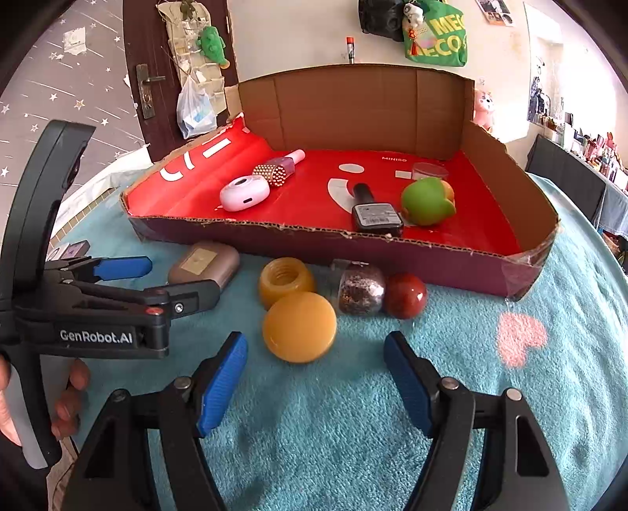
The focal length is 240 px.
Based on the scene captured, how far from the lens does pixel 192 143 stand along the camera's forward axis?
10.20 inches

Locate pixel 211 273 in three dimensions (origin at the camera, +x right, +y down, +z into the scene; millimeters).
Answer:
(-69, 0, 151)

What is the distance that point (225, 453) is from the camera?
8.5 centimetres

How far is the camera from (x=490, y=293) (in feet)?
0.433

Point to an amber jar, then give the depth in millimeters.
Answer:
(286, 277), 144 millimeters

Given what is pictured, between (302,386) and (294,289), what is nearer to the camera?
(302,386)

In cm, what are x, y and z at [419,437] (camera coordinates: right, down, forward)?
(4.8, 7.6, 8.4)

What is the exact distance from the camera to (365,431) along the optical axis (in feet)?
0.297

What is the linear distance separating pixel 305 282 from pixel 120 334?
10.1cm

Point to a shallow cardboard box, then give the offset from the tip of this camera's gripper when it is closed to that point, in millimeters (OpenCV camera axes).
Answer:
(451,271), offset (78, -37, -5)

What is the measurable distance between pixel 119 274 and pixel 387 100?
37.6 centimetres

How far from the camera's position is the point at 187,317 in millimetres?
145

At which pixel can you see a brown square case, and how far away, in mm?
(203, 261), 158 mm

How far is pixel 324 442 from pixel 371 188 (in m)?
0.233

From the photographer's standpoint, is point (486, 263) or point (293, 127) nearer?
point (486, 263)

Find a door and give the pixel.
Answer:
[156, 49]

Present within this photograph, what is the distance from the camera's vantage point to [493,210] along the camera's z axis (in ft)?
0.536

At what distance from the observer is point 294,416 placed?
0.099 metres

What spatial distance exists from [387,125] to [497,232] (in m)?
0.231

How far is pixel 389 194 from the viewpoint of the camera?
0.230m

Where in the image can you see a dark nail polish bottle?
(372, 214)

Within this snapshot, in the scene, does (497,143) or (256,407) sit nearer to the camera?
(256,407)

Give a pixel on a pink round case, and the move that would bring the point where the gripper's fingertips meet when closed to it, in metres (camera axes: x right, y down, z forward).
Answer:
(244, 192), offset (-0.068, -0.113, 0.085)
